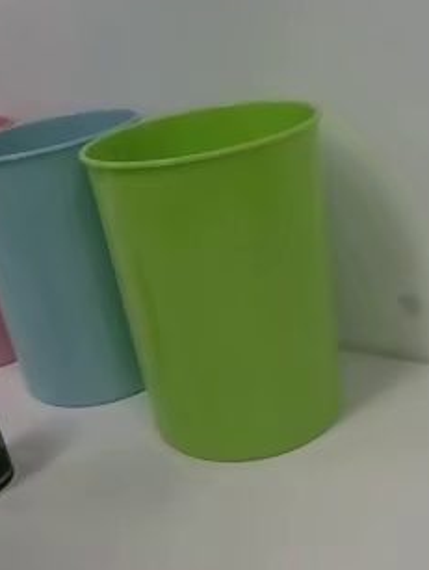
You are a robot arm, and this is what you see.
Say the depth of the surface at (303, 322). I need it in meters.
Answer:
About 0.488 m.
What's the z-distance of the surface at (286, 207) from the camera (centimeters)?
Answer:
About 45.4 cm.
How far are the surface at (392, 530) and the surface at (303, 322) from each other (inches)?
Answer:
About 5.6 in.
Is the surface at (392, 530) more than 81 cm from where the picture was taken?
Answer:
No.
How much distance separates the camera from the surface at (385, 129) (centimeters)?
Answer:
About 54.0 cm.
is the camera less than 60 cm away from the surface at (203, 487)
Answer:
Yes.
